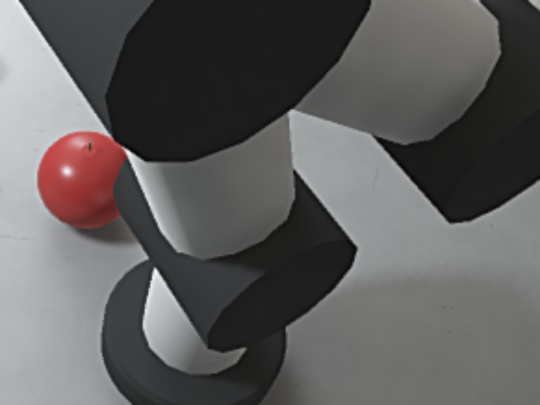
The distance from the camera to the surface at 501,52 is forty-four centimetres.
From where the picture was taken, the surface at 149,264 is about sixty-six centimetres away.
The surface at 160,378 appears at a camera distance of sixty centimetres.
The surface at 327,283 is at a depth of fifty-four centimetres.
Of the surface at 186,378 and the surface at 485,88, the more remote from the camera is the surface at 186,378.
